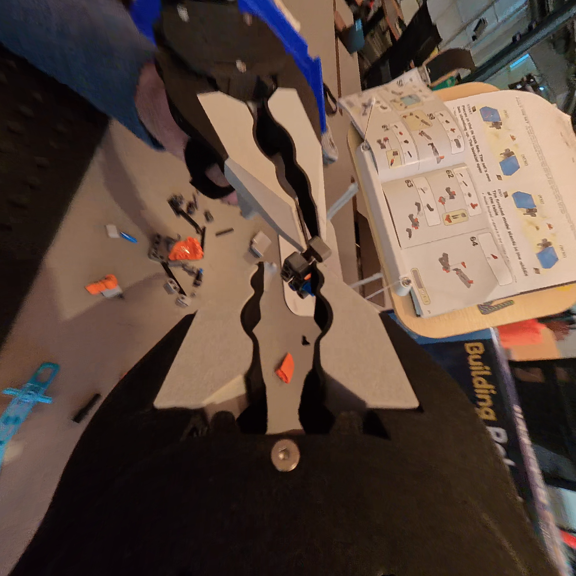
* **nearer of the open instruction booklet located at x=467, y=202 and the black perforated mat located at x=31, y=187:** black perforated mat
* **estimated depth of the spot at pixel x=28, y=362 (cm):** 20
* **depth at the orange wedge located at x=285, y=367 (cm):** 35
* **distance camera to the spot at pixel x=0, y=463 (cm):** 17
* **Euclidean distance the orange wedge located at x=285, y=367 to the black perforated mat located at x=31, y=187 (cm):** 33
* **the spot at pixel x=561, y=523 distance from lens (cm):** 286
* **the spot at pixel x=2, y=140 camera depth (cm):** 20
